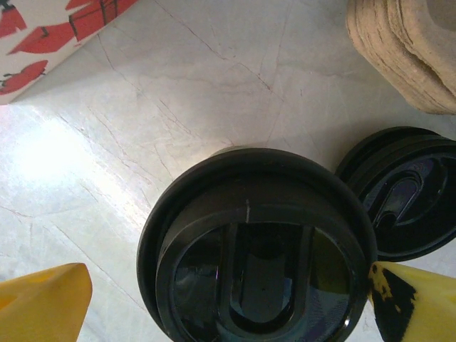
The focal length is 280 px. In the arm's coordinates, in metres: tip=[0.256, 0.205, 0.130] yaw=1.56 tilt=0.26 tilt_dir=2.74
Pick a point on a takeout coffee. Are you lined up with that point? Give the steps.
Takeout coffee: at (256, 236)
Spot straight below the gripper: (227, 270)
Gap right in the image ~ 0.010 m
Gap up in the image ~ 0.012 m
Image right, in the arm's axes = (cos(yaw), sin(yaw)) = (cos(1.56), sin(1.56)) = (0.011, 1.000)
Image up, in the arm's axes = (-sin(yaw), cos(yaw)) = (-1.000, 0.011)
Move = gap right * image right + gap up * image up = 0.010 * (0.011, 1.000) + 0.012 * (-1.000, 0.011) = (-0.012, 0.010) m
Goal = tip + move = (0.256, 0.205) + (-0.012, 0.010) = (0.244, 0.215) m
Length of the move = sqrt((-0.012)**2 + 0.010**2) = 0.016 m
Lined up (within 0.02 m)? 0.016 < 0.02, so yes
